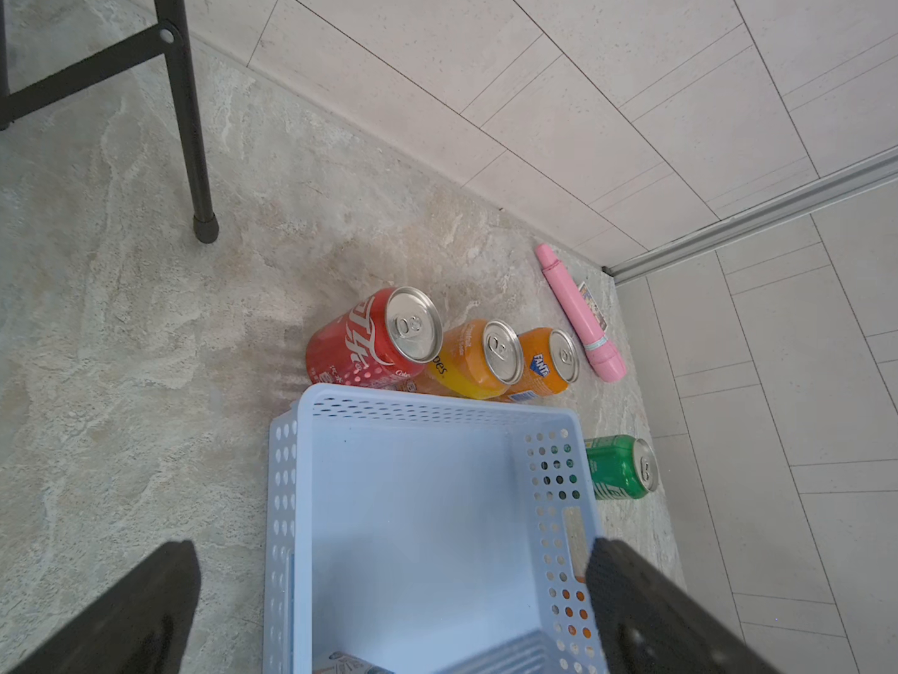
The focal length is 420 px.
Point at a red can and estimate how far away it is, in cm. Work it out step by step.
Position in the image: (377, 346)
Opposite edges: (352, 308), (397, 382)
Apparent span = sqrt((397 - 352)^2 + (382 - 308)^2) = 87 px
Real span ≈ 5.9 cm
Distance = focal length * real span / apparent span = 420 * 5.9 / 87 = 28.5 cm
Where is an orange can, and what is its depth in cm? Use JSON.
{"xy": [549, 349], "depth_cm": 40.2}
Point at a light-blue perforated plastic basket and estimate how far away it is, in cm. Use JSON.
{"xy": [432, 517], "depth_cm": 39.3}
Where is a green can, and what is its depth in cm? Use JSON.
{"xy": [621, 457], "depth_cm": 44.8}
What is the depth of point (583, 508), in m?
0.427
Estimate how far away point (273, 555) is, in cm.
28.1
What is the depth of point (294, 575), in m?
0.232
